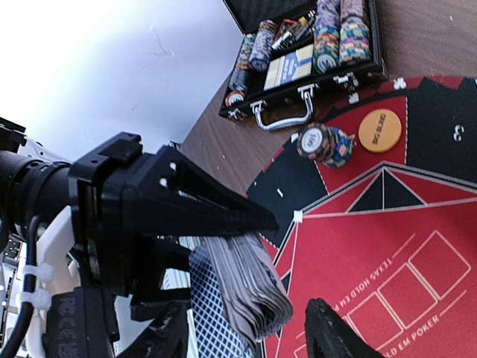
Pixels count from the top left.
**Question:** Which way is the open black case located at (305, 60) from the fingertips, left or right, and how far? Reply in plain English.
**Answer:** Looks like 89 millimetres to the right.

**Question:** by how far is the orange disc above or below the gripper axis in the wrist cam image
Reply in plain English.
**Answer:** Target offset 39 millimetres up.

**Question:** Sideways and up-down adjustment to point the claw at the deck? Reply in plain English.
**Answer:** Go 2 millimetres to the right and 7 millimetres up.

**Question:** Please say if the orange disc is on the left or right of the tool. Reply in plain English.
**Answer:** Right, as far as I can tell.

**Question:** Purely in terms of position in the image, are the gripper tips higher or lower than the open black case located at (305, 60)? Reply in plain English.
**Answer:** The gripper tips are lower in the image.

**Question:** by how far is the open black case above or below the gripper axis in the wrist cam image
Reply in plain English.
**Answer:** 109 millimetres up in the tool frame.

